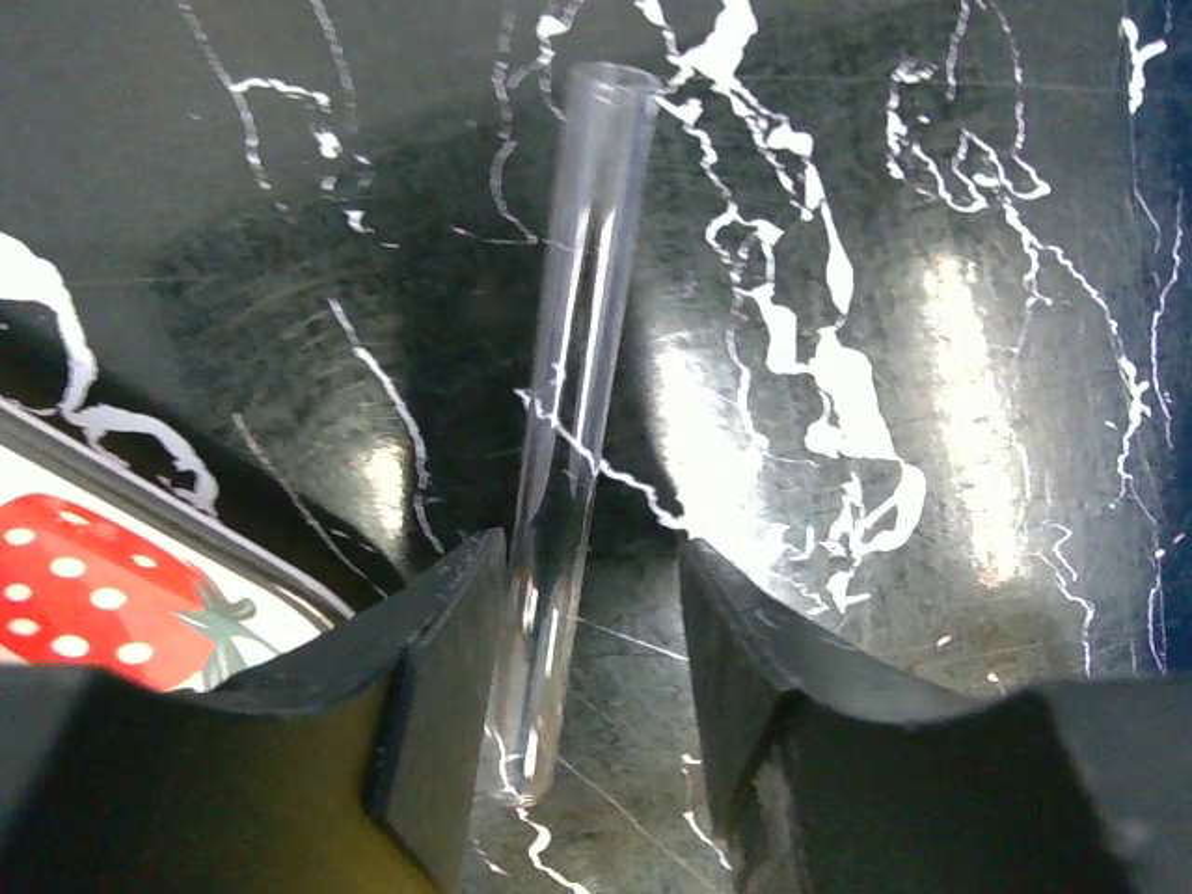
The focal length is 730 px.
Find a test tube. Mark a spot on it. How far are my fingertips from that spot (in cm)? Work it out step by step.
Where the fingertips would meet: pixel (589, 548), depth: about 14.9 cm
Test tube: pixel (609, 97), depth: about 13.0 cm
Forward = object depth - fingertip depth = 13.0 - 14.9 = -1.9 cm
Right of the fingertips: about 0.4 cm
Down from the fingertips: about -8.3 cm
Total distance = sqrt(forward^2 + right^2 + down^2) = sqrt((-1.9)^2 + 0.4^2 + (-8.3)^2) = 8.5 cm
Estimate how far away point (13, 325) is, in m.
0.132
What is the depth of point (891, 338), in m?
0.148
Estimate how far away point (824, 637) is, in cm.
9.1
